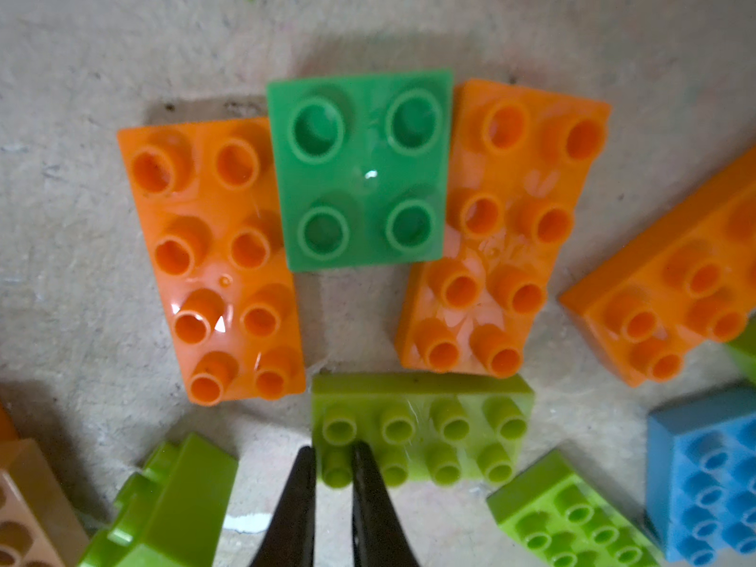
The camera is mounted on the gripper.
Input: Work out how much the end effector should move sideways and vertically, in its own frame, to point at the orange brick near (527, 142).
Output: You'd move 3.9 cm to the right and 8.2 cm up.
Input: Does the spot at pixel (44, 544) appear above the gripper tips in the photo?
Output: No.
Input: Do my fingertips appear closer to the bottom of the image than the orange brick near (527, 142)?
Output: Yes.
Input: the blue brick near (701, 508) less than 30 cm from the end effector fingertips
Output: Yes.
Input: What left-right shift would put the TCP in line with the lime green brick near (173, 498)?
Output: About 4.2 cm to the left, I think.
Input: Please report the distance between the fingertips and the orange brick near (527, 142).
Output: Looks like 9.1 cm.
